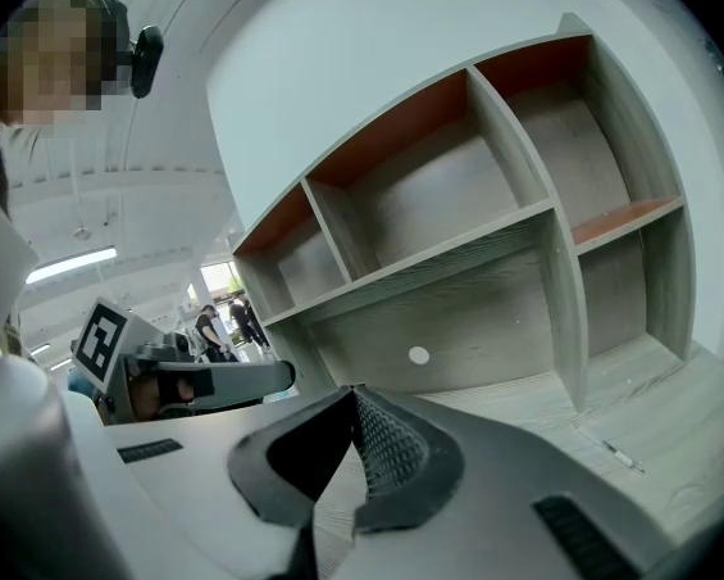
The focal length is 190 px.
Operator: How much farther off is the point at x=272, y=257 than the point at x=435, y=368? Tell me briefly.
Robot: Close to 12.7 cm.
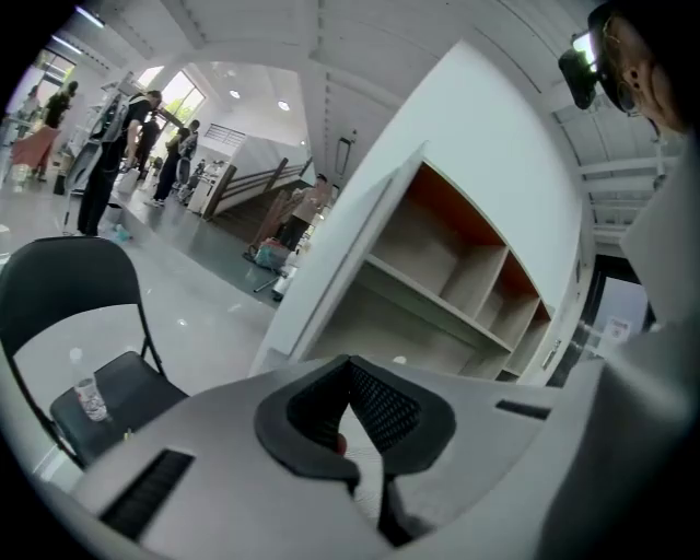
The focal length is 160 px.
Operator: How much farther off is the point at x=251, y=176 than the point at x=200, y=295? Tell me briefly.
Robot: Close to 206.3 cm.
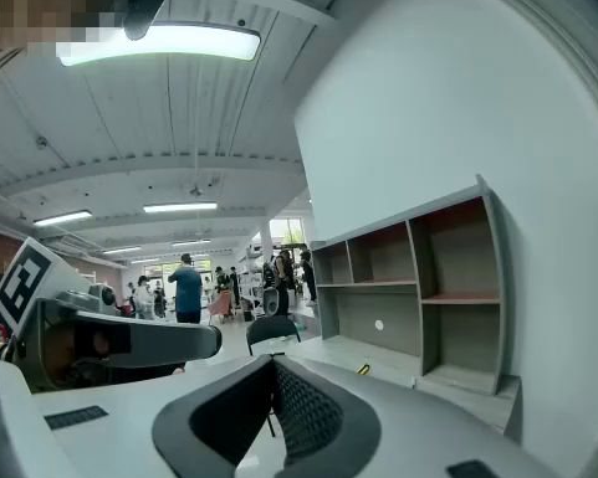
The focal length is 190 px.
Operator: How much farther off is the point at x=136, y=180 than the point at x=124, y=116? Tell me briefly.
Robot: Close to 100.2 cm.
